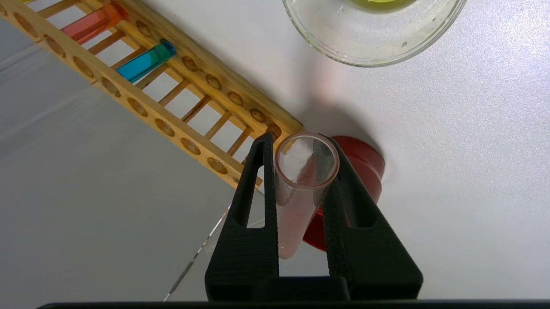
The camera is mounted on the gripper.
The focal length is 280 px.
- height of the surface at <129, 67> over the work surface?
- It's 6.1 cm up.
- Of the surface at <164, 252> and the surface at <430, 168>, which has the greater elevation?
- It's the surface at <164, 252>.
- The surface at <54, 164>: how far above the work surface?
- Its height is 14.7 cm.
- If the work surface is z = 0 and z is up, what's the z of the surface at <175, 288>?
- Its height is 19.0 cm.
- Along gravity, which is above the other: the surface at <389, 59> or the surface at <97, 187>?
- It's the surface at <97, 187>.
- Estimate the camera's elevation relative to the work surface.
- It's 17.7 cm up.
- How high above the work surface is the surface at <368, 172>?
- It's 3.0 cm up.
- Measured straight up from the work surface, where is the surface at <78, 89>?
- It's 4.3 cm up.
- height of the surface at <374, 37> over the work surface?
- Its height is 0.0 cm.
